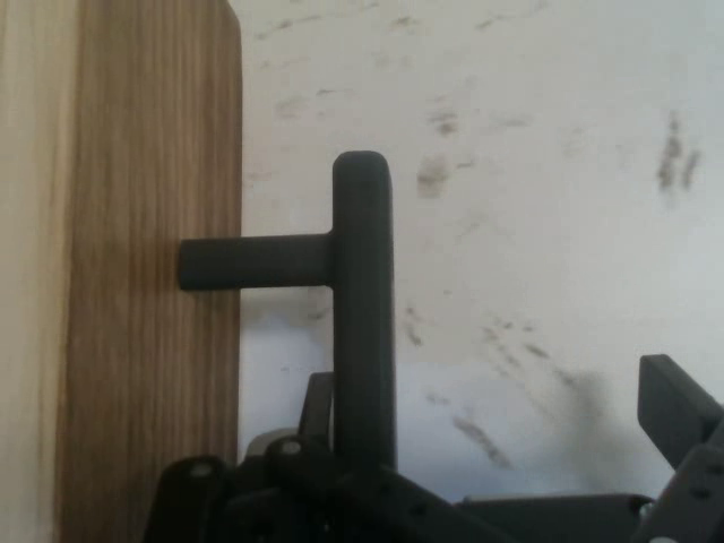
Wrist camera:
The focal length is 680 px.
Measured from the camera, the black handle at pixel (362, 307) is 158 millimeters away.
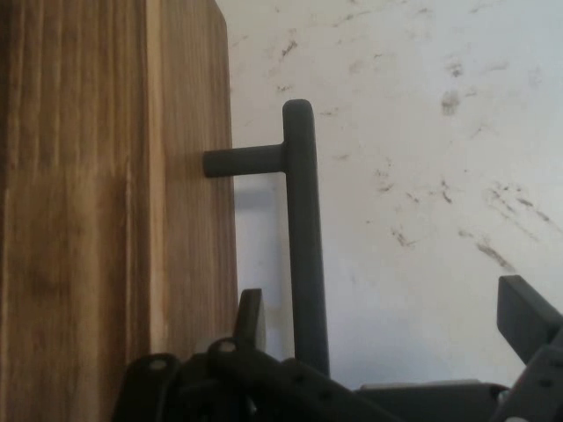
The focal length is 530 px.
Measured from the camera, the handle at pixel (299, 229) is 244 millimeters away.
